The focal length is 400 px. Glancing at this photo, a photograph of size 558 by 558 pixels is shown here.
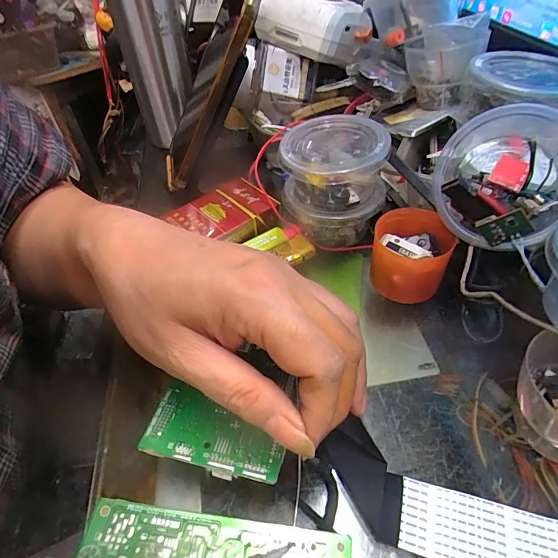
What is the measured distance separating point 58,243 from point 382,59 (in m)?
0.312

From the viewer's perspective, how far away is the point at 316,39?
0.328 metres

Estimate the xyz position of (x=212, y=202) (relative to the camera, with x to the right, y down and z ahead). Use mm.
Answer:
(-56, -64, 336)

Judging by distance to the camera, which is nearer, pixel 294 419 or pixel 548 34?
pixel 294 419

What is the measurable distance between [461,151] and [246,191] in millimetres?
170

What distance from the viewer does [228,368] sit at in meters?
0.174

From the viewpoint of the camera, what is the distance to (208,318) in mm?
170

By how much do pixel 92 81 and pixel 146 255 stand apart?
0.695m

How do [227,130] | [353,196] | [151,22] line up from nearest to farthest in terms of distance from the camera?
[353,196] → [151,22] → [227,130]

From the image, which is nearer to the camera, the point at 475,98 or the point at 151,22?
the point at 475,98

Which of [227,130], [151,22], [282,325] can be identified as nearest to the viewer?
[282,325]

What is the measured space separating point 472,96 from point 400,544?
0.323m

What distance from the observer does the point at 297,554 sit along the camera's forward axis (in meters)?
0.165

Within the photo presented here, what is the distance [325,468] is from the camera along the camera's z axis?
0.667ft

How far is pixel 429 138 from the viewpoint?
12.97 inches

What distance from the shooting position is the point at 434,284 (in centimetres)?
26.7

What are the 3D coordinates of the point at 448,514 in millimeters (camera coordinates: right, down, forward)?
(82, 113, 191)

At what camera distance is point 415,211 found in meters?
0.278

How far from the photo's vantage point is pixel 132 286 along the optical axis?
18.0 cm

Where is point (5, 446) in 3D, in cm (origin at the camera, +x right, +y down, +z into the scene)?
(-17.9, 11.0, 26.1)

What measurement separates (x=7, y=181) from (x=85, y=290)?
0.319ft

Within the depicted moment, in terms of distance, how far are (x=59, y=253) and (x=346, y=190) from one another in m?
0.199

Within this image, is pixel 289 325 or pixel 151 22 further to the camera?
pixel 151 22
